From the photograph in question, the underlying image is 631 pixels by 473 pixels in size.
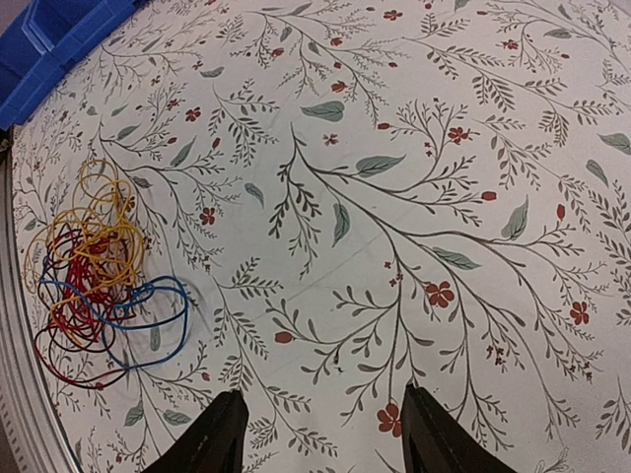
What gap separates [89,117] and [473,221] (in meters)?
0.415

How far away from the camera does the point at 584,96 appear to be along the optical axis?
188mm

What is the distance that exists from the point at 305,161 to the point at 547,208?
0.536 ft

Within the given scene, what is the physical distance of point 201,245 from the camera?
8.89 inches

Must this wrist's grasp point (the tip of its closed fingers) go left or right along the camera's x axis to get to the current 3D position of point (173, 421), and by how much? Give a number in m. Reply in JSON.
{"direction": "left", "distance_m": 0.100}

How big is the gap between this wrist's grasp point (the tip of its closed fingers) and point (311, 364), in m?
0.094

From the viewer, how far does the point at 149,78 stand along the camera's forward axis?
0.311 metres

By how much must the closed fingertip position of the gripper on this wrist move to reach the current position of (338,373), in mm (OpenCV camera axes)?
(11, 27, 85)

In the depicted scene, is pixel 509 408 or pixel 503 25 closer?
pixel 509 408

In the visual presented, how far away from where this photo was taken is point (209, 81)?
28.0 cm

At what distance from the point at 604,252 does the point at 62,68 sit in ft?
2.221

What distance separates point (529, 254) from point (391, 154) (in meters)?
0.108

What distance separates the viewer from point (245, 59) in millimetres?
277

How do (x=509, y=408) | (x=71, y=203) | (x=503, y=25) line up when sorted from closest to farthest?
(x=509, y=408) < (x=503, y=25) < (x=71, y=203)

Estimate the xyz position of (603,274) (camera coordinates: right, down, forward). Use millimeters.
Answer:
(177, 25, 154)

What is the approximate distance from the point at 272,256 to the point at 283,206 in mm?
34

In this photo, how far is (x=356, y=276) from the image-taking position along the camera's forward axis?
0.194 metres

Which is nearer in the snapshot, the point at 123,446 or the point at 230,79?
the point at 123,446

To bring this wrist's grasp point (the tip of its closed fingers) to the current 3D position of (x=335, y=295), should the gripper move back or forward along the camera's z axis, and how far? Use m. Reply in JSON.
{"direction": "forward", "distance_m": 0.100}

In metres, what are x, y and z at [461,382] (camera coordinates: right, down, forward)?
(0.079, 0.081, 0.160)

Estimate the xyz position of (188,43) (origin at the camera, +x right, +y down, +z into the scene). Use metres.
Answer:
(-0.142, -0.211, 0.313)

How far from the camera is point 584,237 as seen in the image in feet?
0.537

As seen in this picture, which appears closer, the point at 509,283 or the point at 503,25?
the point at 509,283

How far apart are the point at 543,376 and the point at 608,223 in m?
0.108

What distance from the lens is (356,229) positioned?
7.97 inches

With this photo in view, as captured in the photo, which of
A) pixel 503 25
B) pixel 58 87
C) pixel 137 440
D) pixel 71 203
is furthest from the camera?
pixel 58 87

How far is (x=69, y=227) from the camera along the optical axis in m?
0.271
